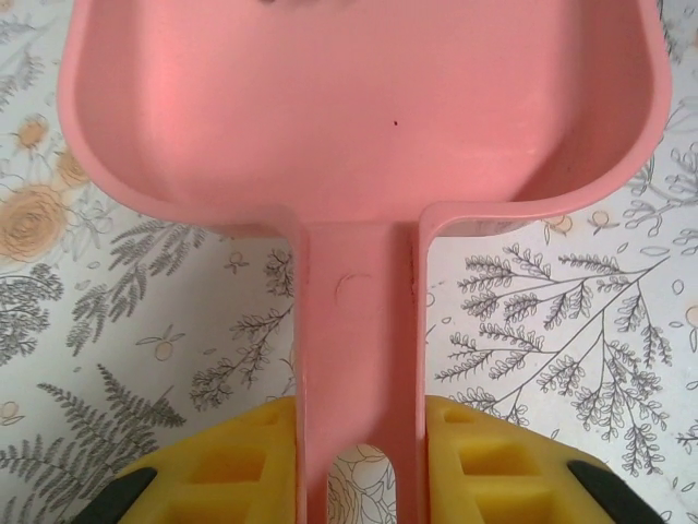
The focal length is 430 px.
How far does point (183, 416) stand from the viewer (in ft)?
0.592

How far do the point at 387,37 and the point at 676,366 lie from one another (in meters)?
0.167

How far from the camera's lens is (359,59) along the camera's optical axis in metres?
0.121

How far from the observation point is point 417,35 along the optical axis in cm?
12.0

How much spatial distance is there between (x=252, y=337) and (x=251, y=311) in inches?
0.46

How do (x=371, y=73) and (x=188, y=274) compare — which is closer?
(x=371, y=73)

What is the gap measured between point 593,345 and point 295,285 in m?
0.148

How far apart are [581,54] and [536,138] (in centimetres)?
2.4

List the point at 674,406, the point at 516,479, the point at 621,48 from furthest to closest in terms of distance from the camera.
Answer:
1. the point at 674,406
2. the point at 621,48
3. the point at 516,479

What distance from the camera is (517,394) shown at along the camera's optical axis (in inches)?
6.74

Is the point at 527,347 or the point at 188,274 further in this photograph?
the point at 188,274

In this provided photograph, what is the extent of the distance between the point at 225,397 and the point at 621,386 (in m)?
0.163

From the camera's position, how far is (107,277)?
0.203m

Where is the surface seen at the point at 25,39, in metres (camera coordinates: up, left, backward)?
(0.133, 0.196, -0.252)

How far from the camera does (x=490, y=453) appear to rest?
0.233ft

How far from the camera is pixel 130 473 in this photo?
0.062m

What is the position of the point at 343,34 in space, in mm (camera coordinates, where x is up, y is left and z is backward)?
(65, 3, -121)

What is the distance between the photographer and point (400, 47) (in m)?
0.120

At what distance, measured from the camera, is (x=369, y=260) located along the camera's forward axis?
0.266 feet

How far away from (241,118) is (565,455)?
0.366 ft

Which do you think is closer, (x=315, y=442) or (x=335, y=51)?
(x=315, y=442)

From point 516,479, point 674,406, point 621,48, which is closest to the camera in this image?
point 516,479

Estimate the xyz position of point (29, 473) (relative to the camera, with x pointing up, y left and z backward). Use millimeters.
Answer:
(-90, 138, -179)
